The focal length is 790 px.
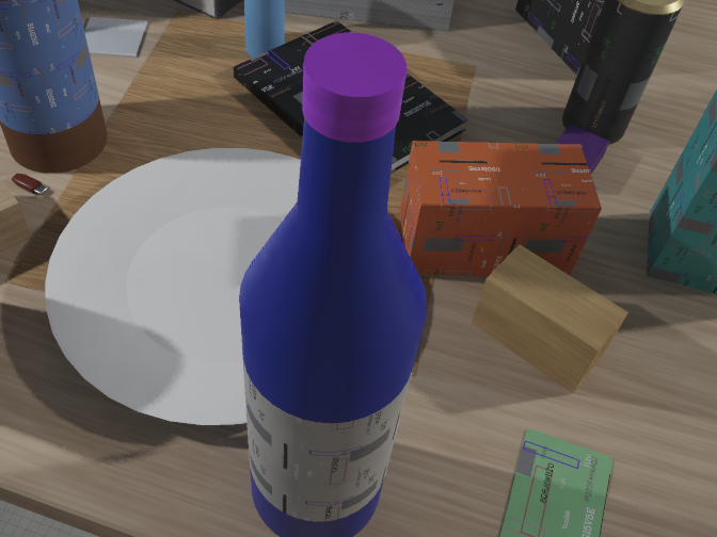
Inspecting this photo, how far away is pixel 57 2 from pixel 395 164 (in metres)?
0.271

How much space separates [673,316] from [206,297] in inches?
12.85

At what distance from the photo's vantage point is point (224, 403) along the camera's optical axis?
0.476 m

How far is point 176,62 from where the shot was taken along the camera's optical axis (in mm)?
695

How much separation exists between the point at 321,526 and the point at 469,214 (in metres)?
0.220

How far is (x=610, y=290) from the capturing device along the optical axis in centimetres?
57.4

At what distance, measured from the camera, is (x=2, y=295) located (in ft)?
1.733

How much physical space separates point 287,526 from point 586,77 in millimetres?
416

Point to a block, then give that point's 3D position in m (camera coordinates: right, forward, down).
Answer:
(546, 318), at (0.116, 0.490, 0.030)

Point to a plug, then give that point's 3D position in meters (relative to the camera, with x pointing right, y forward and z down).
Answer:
(29, 183), at (-0.246, 0.584, -0.063)

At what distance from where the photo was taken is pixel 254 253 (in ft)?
1.847

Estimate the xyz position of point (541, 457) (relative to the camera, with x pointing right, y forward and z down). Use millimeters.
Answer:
(112, 486, 116)

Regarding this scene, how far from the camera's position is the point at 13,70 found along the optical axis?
525mm

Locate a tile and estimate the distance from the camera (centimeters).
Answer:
(114, 36), 70.8 centimeters

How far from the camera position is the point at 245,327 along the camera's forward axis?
0.307 m

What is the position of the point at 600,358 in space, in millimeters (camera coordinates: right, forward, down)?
(162, 535, 60)

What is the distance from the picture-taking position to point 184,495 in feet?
1.487
